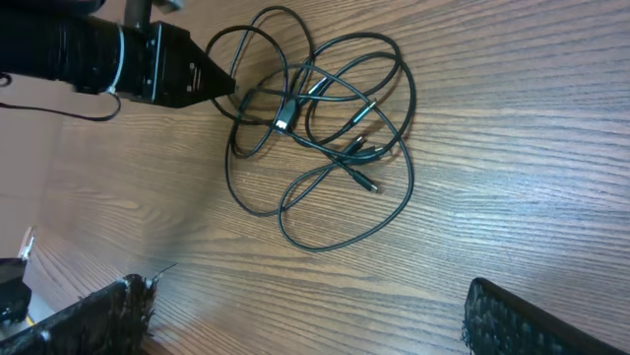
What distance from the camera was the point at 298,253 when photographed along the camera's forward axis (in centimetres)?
35.6

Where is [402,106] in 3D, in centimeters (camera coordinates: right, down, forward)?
(9.0, -6.9, 31.8)

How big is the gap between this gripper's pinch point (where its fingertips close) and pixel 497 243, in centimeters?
21.8

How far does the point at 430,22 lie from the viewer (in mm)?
316

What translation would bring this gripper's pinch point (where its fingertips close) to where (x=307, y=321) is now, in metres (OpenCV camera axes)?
(-0.005, 0.119, 0.241)

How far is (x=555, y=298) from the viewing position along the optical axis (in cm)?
22.8

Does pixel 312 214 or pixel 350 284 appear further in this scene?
pixel 312 214

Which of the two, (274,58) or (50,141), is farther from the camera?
(50,141)

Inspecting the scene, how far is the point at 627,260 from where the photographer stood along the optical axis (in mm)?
212

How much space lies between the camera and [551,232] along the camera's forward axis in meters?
0.236

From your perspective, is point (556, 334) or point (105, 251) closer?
point (556, 334)

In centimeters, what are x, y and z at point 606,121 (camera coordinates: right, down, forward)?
(21.4, -3.9, 22.9)

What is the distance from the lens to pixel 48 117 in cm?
80.6

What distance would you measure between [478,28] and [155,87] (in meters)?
0.290

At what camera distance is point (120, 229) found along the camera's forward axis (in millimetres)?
576

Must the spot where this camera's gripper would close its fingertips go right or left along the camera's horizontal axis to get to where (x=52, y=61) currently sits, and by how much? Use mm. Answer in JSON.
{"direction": "left", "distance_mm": 184}

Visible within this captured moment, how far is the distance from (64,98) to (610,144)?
3.515 feet

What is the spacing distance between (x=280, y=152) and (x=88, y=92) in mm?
202

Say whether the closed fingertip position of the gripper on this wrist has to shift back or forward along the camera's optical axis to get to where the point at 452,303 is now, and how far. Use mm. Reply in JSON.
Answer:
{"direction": "forward", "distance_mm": 170}

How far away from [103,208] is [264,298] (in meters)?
0.439

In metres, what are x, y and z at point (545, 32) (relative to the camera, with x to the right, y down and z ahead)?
(0.192, -0.118, 0.260)

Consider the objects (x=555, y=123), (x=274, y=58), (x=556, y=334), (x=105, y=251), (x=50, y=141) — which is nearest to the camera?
(x=556, y=334)

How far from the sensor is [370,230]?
0.313 m

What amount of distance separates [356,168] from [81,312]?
11.27 inches

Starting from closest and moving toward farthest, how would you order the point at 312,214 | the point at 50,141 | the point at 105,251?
the point at 312,214 < the point at 105,251 < the point at 50,141

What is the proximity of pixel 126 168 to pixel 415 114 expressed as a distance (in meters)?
0.538

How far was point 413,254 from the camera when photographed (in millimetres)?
288
